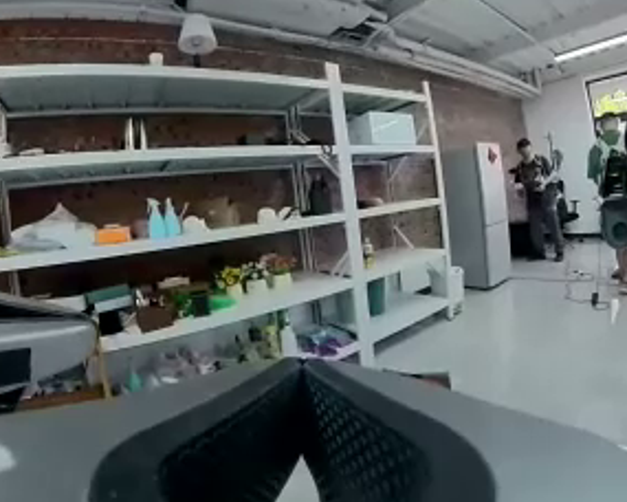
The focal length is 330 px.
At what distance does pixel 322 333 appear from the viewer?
208.8 cm

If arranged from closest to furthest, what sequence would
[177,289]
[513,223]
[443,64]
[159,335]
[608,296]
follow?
1. [159,335]
2. [177,289]
3. [608,296]
4. [443,64]
5. [513,223]

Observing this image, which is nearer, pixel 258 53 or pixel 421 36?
pixel 258 53

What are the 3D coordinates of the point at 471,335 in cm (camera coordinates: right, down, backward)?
(115.0, 63.5, -230.7)

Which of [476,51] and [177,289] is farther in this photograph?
[476,51]

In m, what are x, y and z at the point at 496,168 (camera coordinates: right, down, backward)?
(1.905, -0.822, -3.146)

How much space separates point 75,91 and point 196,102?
0.762m

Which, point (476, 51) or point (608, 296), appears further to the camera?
point (476, 51)

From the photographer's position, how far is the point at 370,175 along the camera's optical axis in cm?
292.7

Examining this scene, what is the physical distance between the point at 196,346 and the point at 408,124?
2192 mm

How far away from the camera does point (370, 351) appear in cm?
215.4

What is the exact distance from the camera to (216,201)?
1.882 meters

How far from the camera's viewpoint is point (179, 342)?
2.099 metres

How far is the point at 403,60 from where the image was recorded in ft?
9.711

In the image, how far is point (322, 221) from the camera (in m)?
1.892

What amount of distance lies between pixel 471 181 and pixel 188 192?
260.0cm

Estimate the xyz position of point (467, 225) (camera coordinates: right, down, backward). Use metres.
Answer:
(1.559, -0.233, -3.201)

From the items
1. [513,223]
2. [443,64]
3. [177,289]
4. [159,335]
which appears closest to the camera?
[159,335]

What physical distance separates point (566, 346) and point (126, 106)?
3179 mm

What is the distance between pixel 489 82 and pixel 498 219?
2.129m

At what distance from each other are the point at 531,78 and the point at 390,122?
13.835ft

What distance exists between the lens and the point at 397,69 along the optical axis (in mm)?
3148

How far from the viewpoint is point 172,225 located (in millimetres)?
1549
